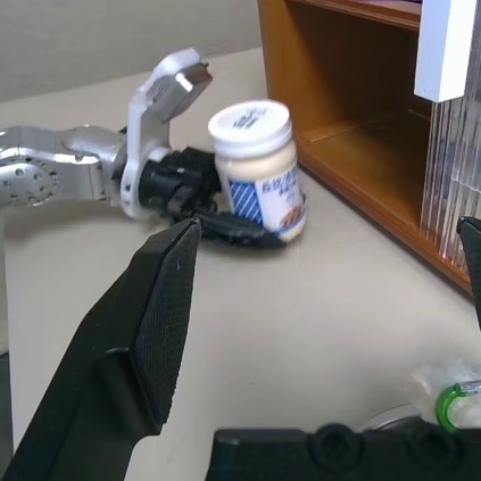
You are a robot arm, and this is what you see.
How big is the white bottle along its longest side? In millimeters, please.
91 mm
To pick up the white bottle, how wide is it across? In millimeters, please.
52 mm
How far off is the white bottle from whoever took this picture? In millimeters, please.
287 mm
